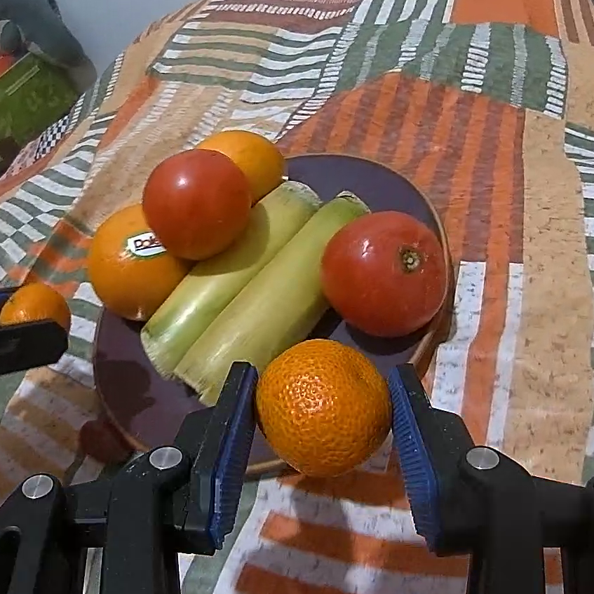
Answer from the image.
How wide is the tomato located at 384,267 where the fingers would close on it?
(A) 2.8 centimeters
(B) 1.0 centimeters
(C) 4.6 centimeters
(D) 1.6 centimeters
C

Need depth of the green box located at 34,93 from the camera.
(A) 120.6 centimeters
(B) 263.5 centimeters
A

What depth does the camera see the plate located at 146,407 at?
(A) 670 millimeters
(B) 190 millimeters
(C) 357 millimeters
B

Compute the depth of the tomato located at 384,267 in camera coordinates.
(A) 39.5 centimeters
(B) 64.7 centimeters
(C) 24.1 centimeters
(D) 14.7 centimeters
D

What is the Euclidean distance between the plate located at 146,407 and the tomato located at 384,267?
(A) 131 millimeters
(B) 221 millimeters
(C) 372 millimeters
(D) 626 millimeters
A

